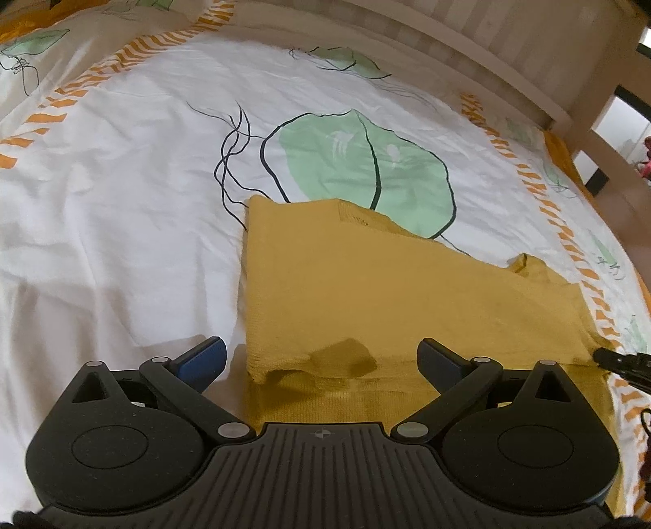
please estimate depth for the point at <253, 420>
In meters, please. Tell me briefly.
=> The point at <253, 420> appears at a camera distance of 0.131 meters.
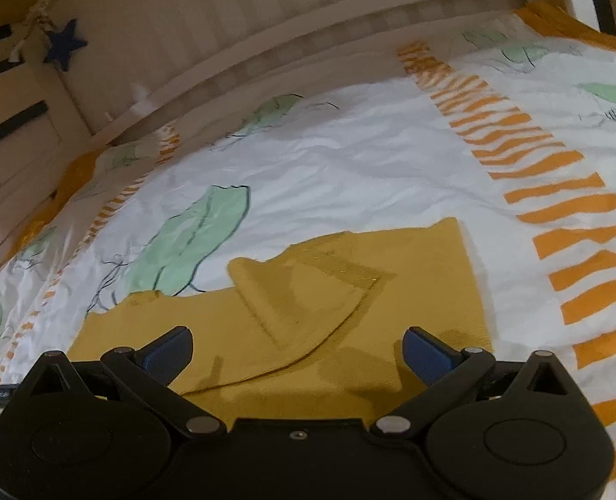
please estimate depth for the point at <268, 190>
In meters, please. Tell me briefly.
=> The point at <268, 190> appears at a camera distance of 0.398 meters.
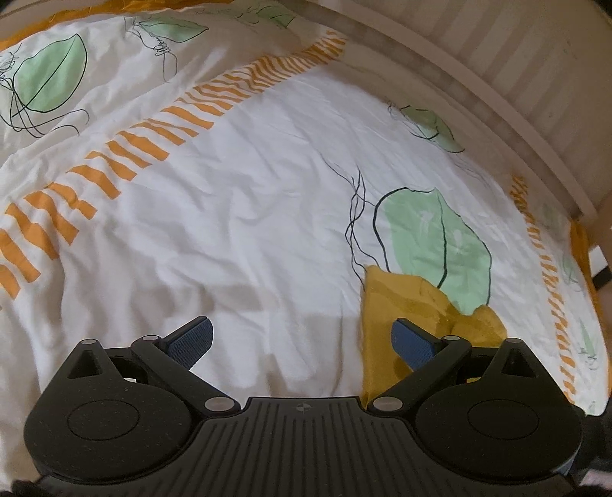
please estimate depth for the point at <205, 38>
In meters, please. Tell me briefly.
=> The point at <205, 38> appears at a camera distance of 0.408 meters.
